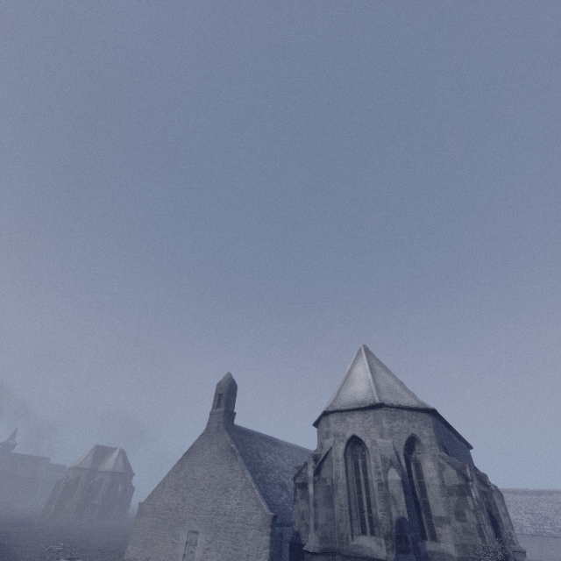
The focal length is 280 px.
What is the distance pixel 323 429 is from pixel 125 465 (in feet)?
230

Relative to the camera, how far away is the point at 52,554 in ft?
67.5

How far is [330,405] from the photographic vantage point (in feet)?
48.5

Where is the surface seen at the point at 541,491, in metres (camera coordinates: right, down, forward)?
(46.02, 37.20, 49.50)

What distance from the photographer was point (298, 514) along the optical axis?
14070mm

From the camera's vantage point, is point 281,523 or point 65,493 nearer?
point 281,523

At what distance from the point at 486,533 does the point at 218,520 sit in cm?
1556

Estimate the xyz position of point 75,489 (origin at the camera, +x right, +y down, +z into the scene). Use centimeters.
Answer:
(-4009, 4095, 5494)

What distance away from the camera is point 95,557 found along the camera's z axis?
20.5 metres

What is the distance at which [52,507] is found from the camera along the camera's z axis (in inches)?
2036

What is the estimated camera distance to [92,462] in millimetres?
58312

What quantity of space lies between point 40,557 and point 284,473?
667 inches

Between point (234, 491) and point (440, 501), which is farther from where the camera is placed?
point (234, 491)

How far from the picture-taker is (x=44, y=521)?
42875 mm

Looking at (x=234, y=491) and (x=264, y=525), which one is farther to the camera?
(x=234, y=491)

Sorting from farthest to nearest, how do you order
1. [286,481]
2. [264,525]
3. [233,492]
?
[286,481]
[233,492]
[264,525]

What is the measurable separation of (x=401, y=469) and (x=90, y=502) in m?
69.0

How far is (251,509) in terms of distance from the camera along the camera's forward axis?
17.2m

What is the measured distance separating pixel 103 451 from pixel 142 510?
5198 centimetres

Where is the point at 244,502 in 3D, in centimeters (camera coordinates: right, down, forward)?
(-225, 1407, 1777)

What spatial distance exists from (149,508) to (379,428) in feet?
68.4

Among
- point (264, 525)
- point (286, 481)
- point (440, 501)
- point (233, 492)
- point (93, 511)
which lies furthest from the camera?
point (93, 511)

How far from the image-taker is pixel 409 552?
942 centimetres
